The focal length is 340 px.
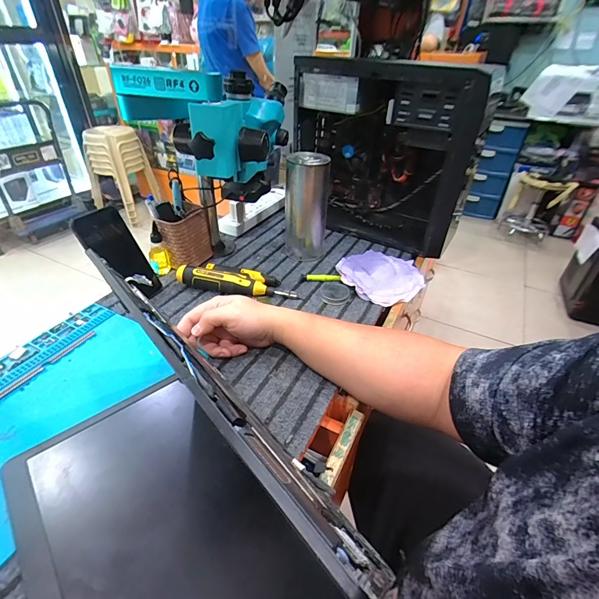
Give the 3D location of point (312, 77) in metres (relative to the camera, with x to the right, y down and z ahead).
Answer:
(0.028, -0.473, 0.730)

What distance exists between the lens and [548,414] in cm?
28.8

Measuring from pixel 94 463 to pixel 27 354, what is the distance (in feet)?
0.78

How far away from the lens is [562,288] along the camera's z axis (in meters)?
1.94

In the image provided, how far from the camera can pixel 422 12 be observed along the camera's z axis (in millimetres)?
1268

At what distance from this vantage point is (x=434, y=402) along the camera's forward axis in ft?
1.32

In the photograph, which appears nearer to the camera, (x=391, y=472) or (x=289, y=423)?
(x=289, y=423)

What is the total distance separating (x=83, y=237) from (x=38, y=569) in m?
0.43

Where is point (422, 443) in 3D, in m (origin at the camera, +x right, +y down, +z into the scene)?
(0.198, 0.232, 0.551)

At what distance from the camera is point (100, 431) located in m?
0.40

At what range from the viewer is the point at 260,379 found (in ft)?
1.57

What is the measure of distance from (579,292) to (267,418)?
2.07 metres

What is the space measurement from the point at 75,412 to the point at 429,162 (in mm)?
803

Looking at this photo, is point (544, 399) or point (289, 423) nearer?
point (544, 399)

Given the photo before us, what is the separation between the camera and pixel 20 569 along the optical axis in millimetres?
296

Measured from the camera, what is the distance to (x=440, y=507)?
1.658ft

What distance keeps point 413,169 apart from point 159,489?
802 mm

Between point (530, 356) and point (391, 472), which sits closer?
point (530, 356)

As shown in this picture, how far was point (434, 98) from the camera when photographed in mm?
624

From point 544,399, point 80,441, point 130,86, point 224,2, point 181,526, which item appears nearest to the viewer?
point 544,399

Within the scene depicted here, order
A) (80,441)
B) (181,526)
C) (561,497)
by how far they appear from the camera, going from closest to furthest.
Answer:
(561,497) < (181,526) < (80,441)

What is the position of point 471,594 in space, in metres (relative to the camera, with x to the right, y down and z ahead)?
(0.140, 0.239, 0.277)

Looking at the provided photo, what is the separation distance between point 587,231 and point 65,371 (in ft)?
8.07
